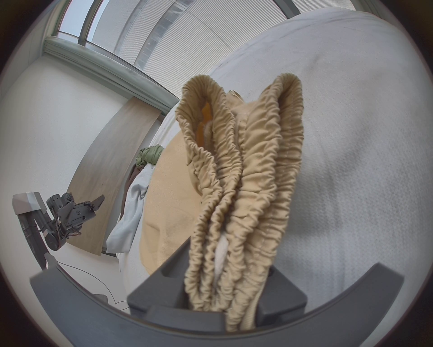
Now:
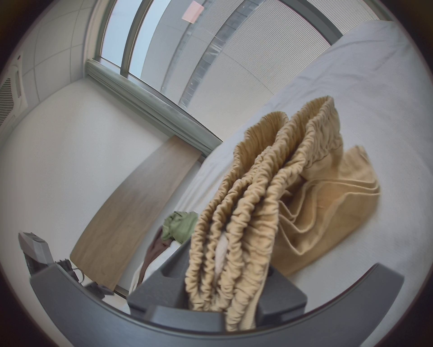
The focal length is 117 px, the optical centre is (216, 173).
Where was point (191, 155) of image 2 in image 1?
[151, 114]
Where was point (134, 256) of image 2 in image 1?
[113, 212]
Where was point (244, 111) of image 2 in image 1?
[199, 70]
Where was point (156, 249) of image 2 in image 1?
[132, 176]
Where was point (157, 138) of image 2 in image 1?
[117, 101]
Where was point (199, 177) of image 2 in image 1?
[160, 130]
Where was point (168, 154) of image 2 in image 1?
[129, 114]
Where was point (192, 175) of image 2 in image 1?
[153, 132]
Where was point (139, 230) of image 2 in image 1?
[113, 186]
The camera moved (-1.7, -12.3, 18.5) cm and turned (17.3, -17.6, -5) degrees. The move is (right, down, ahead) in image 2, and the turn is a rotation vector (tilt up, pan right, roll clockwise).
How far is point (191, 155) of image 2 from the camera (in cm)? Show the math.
Match in image 1: (151, 114)
Lens distortion: too large to triangulate
Depth by eye ~ 123.6 cm
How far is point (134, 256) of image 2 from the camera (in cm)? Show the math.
Match in image 1: (113, 212)
Lens distortion: too large to triangulate
Depth by eye ~ 60.6 cm
